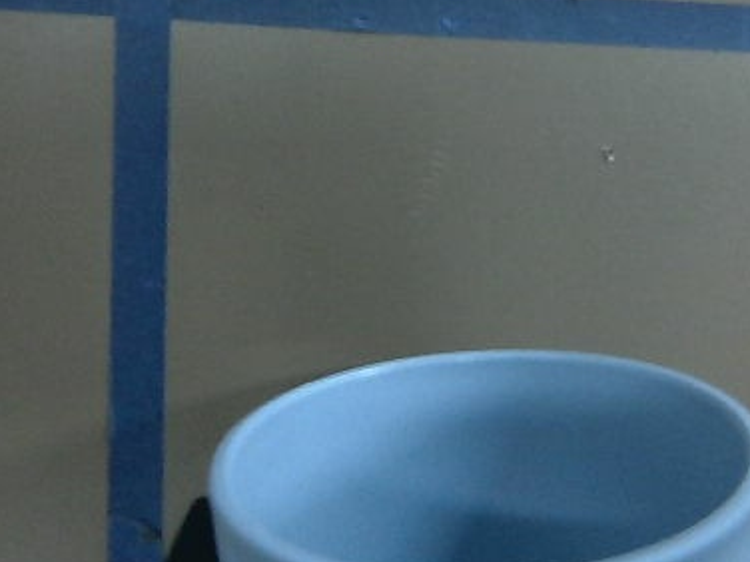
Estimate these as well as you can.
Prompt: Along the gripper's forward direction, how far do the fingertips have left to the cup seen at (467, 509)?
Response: 0.9 centimetres

